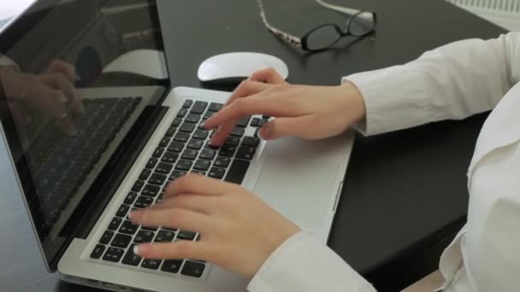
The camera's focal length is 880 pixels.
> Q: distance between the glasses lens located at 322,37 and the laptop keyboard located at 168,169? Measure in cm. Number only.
37.4
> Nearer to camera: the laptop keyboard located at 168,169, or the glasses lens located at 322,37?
laptop keyboard
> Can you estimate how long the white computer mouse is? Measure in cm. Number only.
11.6
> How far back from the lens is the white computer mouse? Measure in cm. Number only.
118.0
